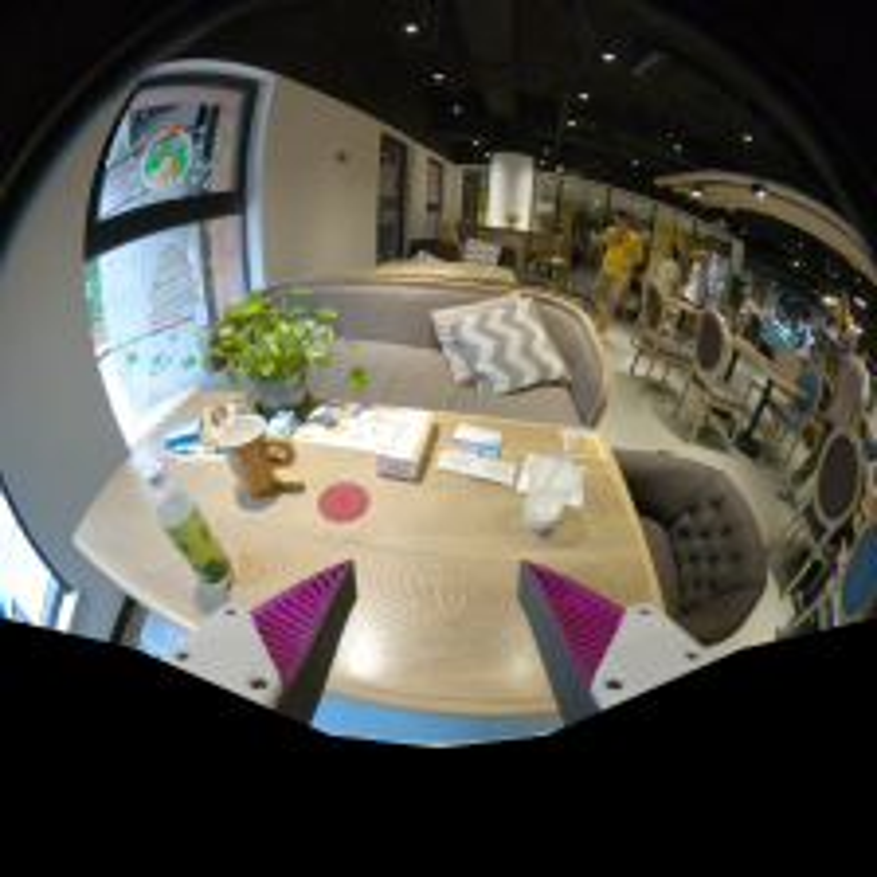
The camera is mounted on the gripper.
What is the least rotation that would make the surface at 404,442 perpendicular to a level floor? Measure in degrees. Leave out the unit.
89
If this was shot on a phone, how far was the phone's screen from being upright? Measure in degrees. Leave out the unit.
38
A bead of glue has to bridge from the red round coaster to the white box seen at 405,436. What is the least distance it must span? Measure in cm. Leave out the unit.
4.5
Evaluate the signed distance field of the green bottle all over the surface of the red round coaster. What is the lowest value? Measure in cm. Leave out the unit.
18.3
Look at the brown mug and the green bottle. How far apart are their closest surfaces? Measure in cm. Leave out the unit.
14.7
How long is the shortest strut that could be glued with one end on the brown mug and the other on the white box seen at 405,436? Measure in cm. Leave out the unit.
13.8
